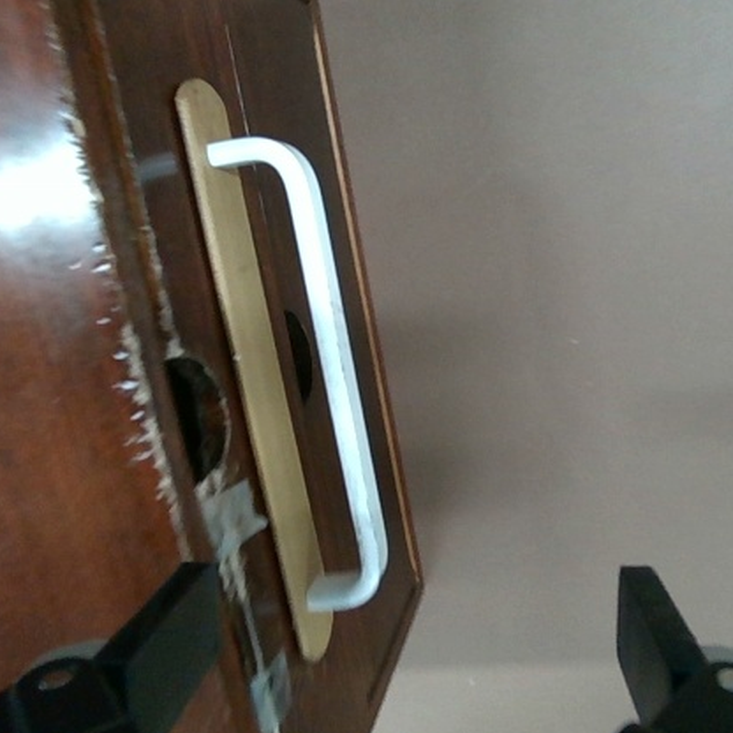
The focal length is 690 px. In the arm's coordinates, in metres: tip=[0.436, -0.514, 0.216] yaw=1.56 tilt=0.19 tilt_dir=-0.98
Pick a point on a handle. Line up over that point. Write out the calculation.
Handle: pixel (346, 591)
Where the gripper would land: (502, 379)
Offset right in the image ≈ -0.042 m
Offset up in the image ≈ -0.040 m
Image right, in the arm's axes = (cos(yaw), sin(yaw)) = (cos(1.56), sin(1.56)) = (0.011, 1.000)
Image up, in the arm's axes = (-sin(yaw), cos(yaw)) = (-1.000, 0.011)
Move = offset right × image right + offset up × image up = -0.042 × (0.011, 1.000) + (-0.040) × (-1.000, 0.011) = (0.040, -0.042) m
New position = tip + move = (0.436, -0.514) + (0.040, -0.042) = (0.476, -0.556) m
Length of the move = √(0.040² + (-0.042)²) = 0.058 m
Already lined up (within 0.02 m)? 0.058 ≥ 0.02, so no
